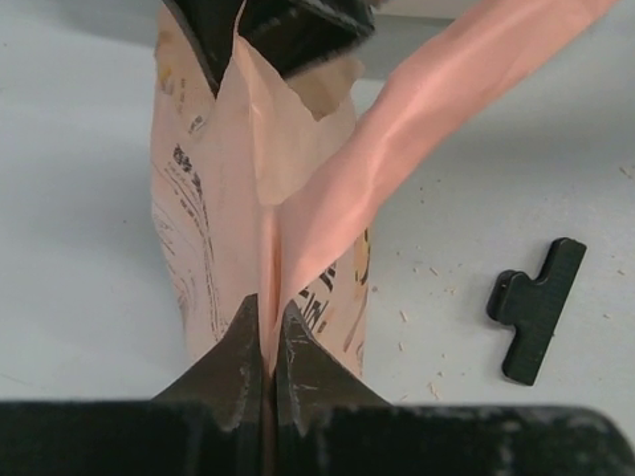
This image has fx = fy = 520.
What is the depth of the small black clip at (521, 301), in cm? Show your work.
Actual span ≈ 4.3 cm
Edge pixels: (494, 291), (558, 316)
Span in the image = √((558 − 494)² + (316 − 291)²) = 69 px
Distance = focal length × actual span / span in the image = 520 × 4.3 / 69 = 32.4 cm
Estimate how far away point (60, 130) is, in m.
0.47
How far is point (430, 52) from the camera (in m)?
0.09
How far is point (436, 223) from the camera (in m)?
0.37
